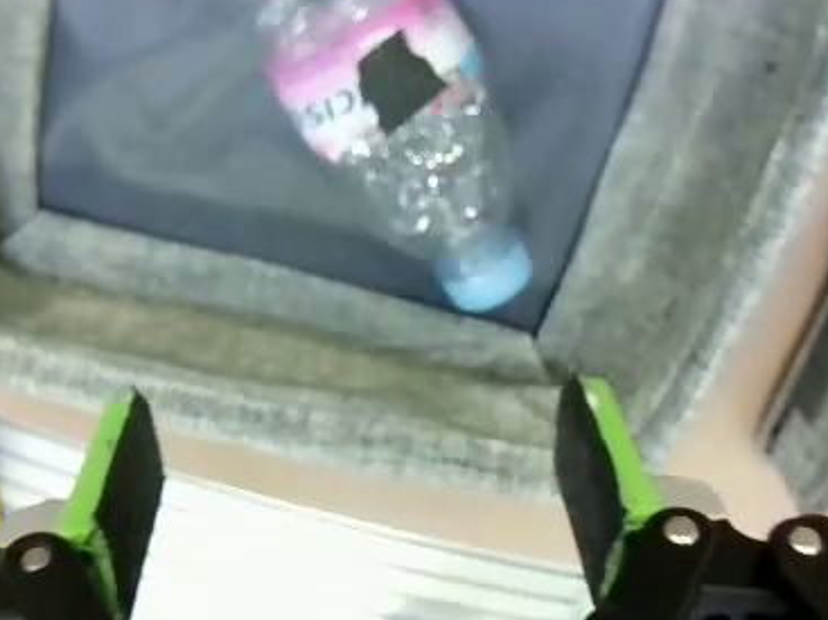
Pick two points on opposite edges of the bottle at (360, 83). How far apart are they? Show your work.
Physical size: about 6.1 cm
Endpoints: (296, 122), (464, 22)
Apparent size = sqrt((464 - 296)^2 + (122 - 22)^2) = 196 px
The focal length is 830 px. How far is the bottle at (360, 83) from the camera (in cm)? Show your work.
Depth = focal length * physical size / apparent size = 830 * 6.1 / 196 = 25.8 cm
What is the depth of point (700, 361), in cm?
24.5
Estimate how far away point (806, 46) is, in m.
0.21
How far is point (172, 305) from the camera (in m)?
0.33
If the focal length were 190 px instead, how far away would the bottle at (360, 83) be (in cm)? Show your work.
Depth = focal length * physical size / apparent size = 190 * 6.1 / 196 = 5.9 cm
